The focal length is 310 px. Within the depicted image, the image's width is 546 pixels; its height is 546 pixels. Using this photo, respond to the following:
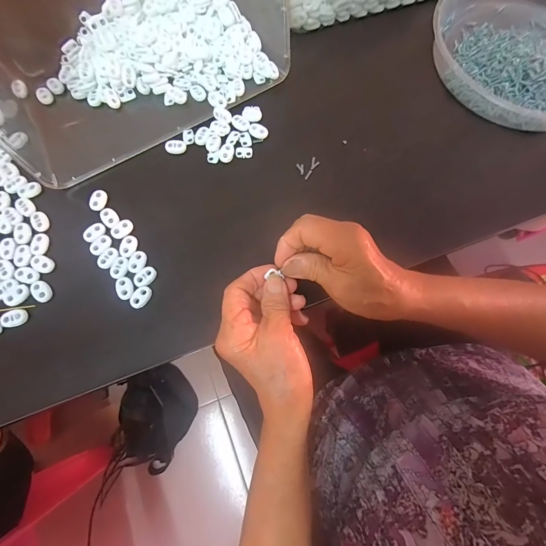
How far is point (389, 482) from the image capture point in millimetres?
245

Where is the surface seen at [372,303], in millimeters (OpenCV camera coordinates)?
(77, 24, 239)

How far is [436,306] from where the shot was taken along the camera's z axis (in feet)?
0.80

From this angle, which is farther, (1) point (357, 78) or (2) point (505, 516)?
(1) point (357, 78)

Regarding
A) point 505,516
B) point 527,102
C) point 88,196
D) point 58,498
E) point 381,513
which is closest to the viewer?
point 505,516

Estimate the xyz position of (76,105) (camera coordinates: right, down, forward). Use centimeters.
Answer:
(-22.9, -19.5, 35.7)

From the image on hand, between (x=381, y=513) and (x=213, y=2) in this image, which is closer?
(x=381, y=513)

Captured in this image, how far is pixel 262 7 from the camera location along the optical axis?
0.37 meters

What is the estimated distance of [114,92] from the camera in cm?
35.0

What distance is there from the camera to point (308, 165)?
13.41 inches

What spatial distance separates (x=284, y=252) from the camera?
0.846 feet

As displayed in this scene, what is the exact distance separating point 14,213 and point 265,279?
0.27m

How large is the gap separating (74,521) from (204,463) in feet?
1.28

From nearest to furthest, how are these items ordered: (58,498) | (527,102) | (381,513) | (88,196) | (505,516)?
(505,516) < (381,513) < (88,196) < (527,102) < (58,498)

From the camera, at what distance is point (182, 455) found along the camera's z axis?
3.285 feet

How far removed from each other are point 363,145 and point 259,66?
154 millimetres

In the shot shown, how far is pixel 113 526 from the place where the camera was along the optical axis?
2.834ft

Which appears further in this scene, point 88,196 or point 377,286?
point 88,196

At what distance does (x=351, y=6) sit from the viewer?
1.256 feet

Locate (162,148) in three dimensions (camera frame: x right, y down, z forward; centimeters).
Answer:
(-12.2, -13.7, 33.9)

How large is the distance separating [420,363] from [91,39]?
1.714ft

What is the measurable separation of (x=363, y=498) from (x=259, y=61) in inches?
17.98

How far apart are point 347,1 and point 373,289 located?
0.37 m
